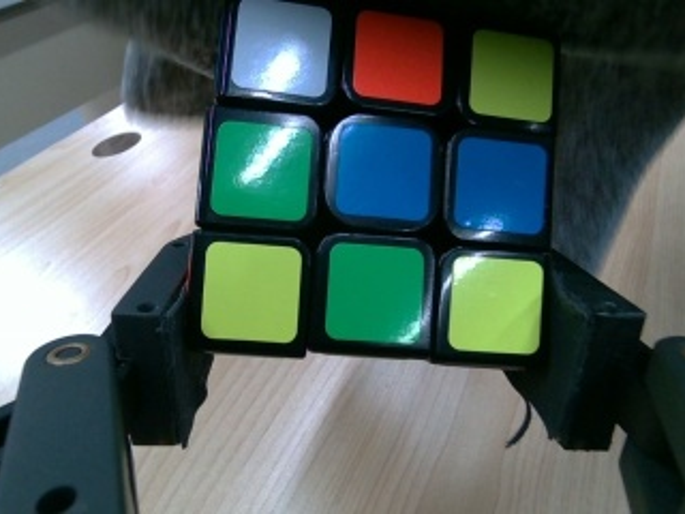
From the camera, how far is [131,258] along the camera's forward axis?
29.1 centimetres

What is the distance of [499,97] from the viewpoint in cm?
8.7

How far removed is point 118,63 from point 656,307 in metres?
1.911

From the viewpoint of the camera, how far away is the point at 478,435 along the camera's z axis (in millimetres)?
179

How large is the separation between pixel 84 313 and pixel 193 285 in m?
0.217

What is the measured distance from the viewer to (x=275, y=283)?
80 millimetres

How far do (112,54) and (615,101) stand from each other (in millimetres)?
1917

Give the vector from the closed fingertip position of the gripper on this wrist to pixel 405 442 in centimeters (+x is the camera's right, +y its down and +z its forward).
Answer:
(2.3, 6.4, 6.7)

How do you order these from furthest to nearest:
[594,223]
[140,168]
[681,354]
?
[140,168]
[594,223]
[681,354]

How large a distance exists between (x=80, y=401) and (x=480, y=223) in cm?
7.0

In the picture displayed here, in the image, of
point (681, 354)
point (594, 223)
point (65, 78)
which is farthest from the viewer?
point (65, 78)

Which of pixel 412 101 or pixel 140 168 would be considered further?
pixel 140 168

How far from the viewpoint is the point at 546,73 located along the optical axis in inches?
3.52

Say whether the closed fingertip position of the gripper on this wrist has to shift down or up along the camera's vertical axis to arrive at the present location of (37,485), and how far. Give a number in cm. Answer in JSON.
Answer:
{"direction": "down", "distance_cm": 1.8}

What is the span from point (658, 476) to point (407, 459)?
0.116m

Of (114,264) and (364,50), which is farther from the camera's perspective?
(114,264)

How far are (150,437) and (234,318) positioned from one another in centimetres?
2.5

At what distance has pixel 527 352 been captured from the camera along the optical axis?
0.087m

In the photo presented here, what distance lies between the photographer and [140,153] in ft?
1.351

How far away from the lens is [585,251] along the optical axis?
0.451 feet

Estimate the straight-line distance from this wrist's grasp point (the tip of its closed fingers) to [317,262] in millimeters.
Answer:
32

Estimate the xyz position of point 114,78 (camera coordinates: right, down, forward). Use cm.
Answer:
(-86.2, -67.8, 167.4)

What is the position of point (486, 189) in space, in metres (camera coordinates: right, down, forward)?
(0.026, -0.012, 0.087)

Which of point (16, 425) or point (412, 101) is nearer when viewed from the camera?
point (16, 425)

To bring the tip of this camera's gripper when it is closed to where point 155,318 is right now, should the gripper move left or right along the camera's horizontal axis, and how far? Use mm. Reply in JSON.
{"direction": "left", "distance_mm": 30}

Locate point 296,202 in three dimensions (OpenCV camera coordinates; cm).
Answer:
(-0.8, -1.0, 8.1)

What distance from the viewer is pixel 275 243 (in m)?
0.080
